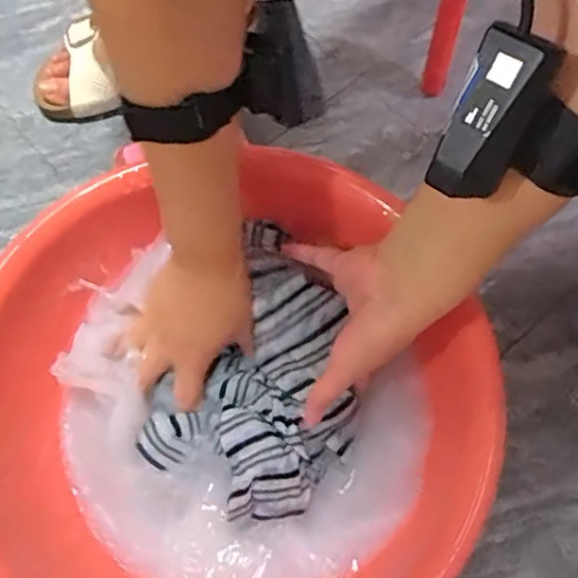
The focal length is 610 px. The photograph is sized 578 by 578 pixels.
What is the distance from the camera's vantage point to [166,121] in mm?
352

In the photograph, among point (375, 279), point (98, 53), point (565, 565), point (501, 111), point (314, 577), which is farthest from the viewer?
point (98, 53)

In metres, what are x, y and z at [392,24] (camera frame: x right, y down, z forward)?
(0.115, -0.295, 0.680)

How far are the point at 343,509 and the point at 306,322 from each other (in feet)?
0.45

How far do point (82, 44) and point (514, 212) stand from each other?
516 mm

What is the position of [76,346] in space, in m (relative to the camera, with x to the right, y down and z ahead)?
(-0.162, 0.044, 0.466)

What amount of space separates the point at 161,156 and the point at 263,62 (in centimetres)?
8.3

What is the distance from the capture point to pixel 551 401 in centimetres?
52.0

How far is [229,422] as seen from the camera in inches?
17.97

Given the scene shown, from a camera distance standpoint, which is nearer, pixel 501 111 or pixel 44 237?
pixel 501 111

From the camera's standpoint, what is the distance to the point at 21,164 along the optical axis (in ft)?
2.11

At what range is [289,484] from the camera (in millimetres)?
442

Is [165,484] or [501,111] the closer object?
[501,111]

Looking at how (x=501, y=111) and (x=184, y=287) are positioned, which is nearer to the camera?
(x=501, y=111)

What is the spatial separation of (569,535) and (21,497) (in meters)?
0.41

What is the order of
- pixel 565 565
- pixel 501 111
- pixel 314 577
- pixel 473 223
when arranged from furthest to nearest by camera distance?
pixel 565 565 → pixel 314 577 → pixel 473 223 → pixel 501 111

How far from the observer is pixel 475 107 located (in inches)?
10.25

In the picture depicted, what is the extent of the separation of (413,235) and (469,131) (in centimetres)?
9.3

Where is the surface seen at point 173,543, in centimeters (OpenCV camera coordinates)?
(-8.5, 18.7, 44.8)

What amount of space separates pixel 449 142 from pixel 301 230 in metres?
0.25

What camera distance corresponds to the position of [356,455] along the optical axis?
46.3cm

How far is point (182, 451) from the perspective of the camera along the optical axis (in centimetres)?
46.6

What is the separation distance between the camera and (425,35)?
67.1cm
